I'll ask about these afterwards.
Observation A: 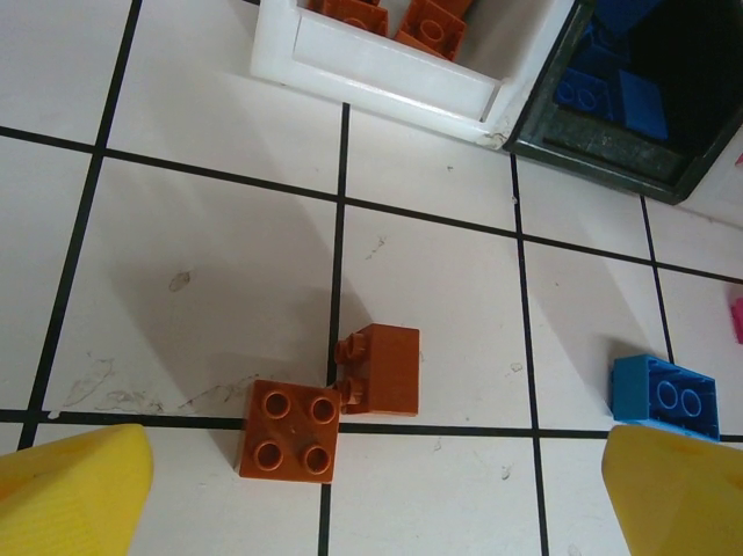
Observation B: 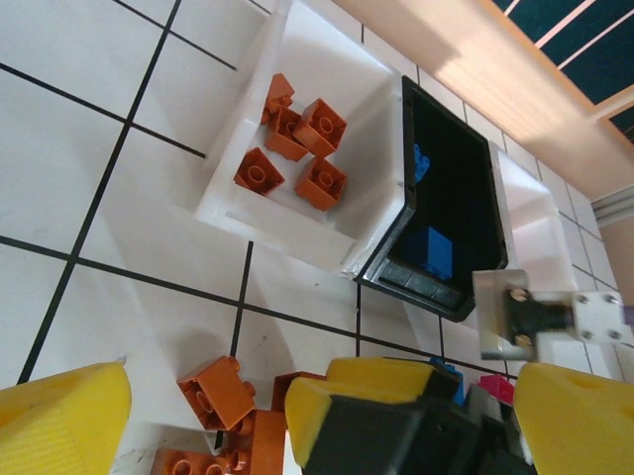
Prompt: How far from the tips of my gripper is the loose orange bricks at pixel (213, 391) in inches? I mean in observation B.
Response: ~4.8 in.

